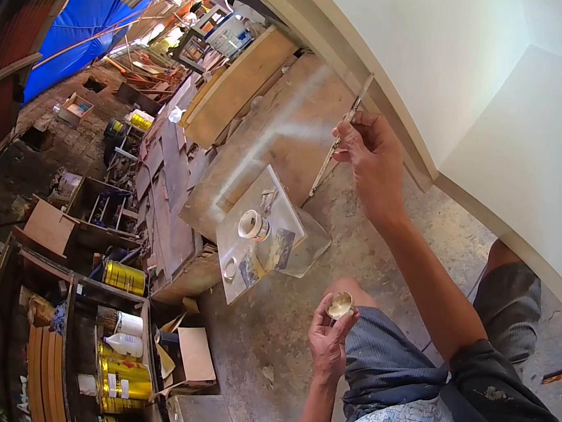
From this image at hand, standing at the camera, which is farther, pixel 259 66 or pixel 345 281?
pixel 259 66

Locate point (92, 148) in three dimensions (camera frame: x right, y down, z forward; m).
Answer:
(-3.384, -1.065, 3.324)

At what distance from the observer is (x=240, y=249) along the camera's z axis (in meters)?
0.927

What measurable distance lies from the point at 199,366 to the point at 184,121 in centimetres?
138.5

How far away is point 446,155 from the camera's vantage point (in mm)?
391

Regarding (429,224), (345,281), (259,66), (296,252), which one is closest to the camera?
(345,281)

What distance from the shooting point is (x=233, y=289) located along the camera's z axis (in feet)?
2.824

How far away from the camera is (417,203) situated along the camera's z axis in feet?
2.674

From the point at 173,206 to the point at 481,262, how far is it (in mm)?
1869

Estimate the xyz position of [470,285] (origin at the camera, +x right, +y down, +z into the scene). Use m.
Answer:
(0.565, 0.229, 0.562)

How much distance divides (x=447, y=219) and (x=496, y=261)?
376 millimetres

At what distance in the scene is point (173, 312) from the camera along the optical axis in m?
1.723

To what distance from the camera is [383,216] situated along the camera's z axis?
10.03 inches

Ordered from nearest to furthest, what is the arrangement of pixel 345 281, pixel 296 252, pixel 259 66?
pixel 345 281 < pixel 296 252 < pixel 259 66

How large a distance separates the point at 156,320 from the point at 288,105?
1904 millimetres

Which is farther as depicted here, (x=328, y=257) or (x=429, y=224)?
(x=328, y=257)

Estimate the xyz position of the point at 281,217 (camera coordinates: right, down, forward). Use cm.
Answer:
(0.1, 2.2, 82.3)

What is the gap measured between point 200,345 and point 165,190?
4.108 feet

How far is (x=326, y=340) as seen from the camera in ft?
1.260

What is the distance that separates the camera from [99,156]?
3155 mm

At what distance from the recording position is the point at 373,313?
53.4 cm

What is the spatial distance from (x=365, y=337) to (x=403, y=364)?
11.2cm

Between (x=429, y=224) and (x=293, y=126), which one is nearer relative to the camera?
(x=429, y=224)
